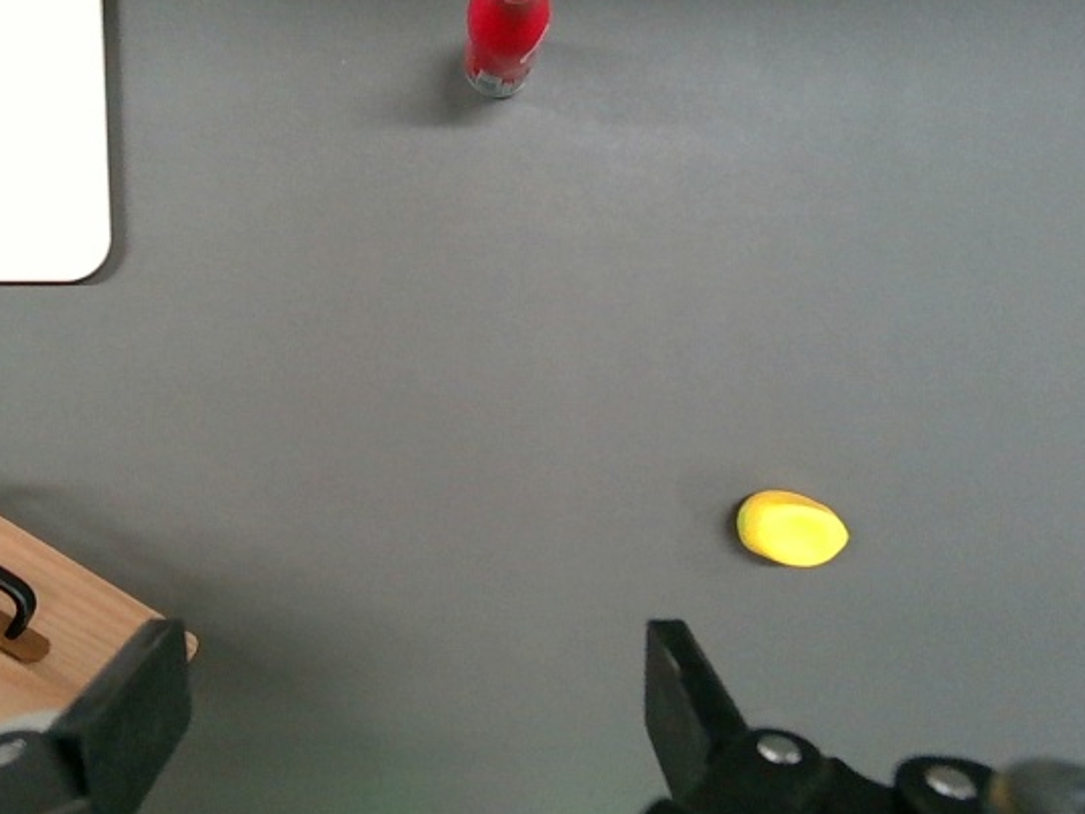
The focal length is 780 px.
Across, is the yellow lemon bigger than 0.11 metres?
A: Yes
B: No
B
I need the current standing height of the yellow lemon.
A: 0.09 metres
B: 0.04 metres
B
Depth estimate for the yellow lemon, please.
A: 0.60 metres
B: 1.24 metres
A
